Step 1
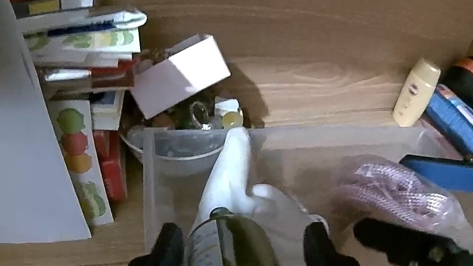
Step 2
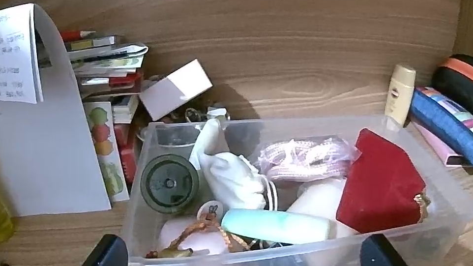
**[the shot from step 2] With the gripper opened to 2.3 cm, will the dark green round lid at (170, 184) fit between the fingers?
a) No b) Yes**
a) No

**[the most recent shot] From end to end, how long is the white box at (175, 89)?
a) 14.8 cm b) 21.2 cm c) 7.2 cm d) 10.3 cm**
c) 7.2 cm

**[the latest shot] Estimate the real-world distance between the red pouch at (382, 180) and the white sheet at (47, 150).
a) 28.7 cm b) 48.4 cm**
a) 28.7 cm

